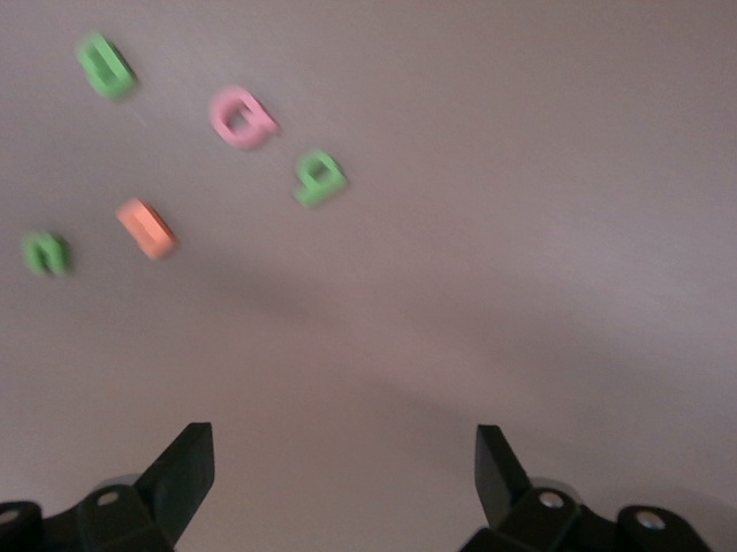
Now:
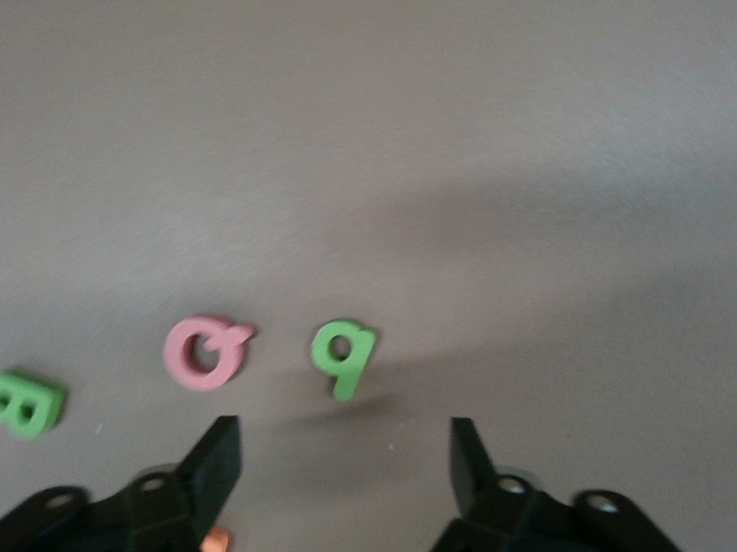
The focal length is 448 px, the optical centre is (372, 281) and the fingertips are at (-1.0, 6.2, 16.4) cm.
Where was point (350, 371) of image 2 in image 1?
[319, 193]
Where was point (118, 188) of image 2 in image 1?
out of view
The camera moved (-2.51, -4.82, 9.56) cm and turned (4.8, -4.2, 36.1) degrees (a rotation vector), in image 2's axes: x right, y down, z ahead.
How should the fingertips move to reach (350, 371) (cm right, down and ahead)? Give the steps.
In image 1: (319, 193)
Lens distortion: small
With the camera's turn undone = (319, 193) rotated by (-4.8, 4.2, -36.1) degrees = (321, 267)
Disparity in y = 267 - 371 = -104 px
Pixels from centre = 267 - 281 = -14 px
Depth = (focal length × move down - pixels from centre × move ahead) / disparity = (448 × (-4.82) - (-14) × 9.56) / (-104) = (-2159.36 - (-133.84)) / (-104) = -2025.52 / (-104) = 19.5 cm
Right of the camera = (x - centre x) × depth / focal length = (350 - 372) × 19.5 / 448 = -1.0 cm
Down from the camera = (y - centre y) × depth / focal length = (371 - 281) × 19.5 / 448 = 3.9 cm
Offset = (right, down, depth) - fingertips = (-1.0, 3.9, 19.5) - (-1.0, 6.2, 16.4) = (0.0, -2.3, 3.1) cm
Between the fingers? no
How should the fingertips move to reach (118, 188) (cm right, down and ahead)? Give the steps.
In image 1: out of view, so can't triangulate
Estimated depth ≈ 19.5 cm
Right of the camera ≈ -11.2 cm
Down from the camera ≈ -4.1 cm
Offset = (right, down, depth) - fingertips = (-11.2, -4.1, 19.5) - (-1.0, 6.2, 16.4) = (-10.2, -10.3, 3.1) cm
Between the fingers? no
